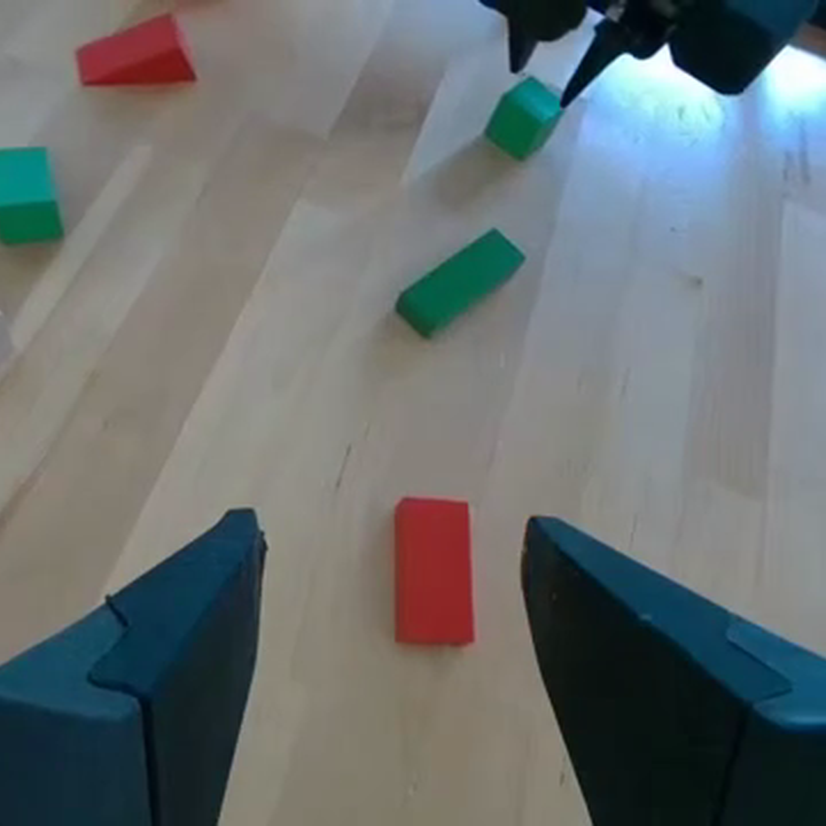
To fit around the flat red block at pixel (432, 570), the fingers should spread 3.3 centimetres.
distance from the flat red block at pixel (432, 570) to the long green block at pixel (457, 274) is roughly 16.2 centimetres
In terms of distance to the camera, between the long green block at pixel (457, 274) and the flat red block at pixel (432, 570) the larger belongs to the long green block.
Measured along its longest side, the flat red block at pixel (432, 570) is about 6.4 centimetres.
